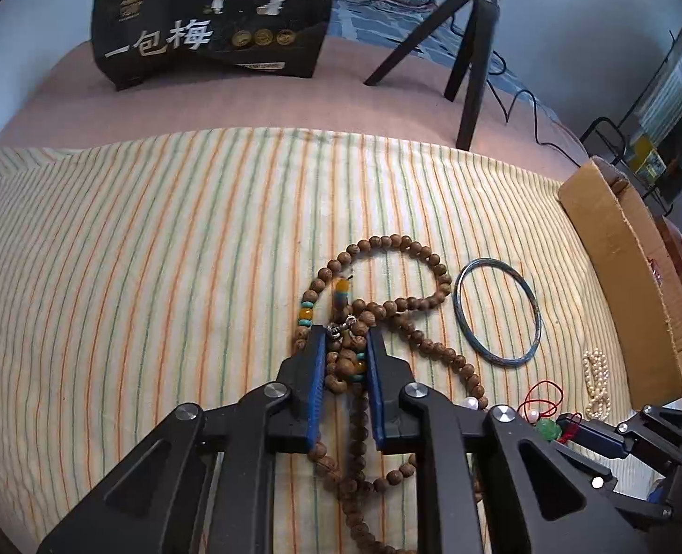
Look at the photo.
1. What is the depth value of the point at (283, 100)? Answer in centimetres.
Maybe 20.3 cm.
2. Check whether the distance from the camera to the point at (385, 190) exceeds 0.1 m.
Yes.
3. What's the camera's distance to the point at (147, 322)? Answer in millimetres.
It's 105 mm away.
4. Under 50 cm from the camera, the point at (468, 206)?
Yes.
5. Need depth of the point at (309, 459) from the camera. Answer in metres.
Its depth is about 0.098 m.
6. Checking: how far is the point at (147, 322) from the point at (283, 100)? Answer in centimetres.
I get 19.7 cm.
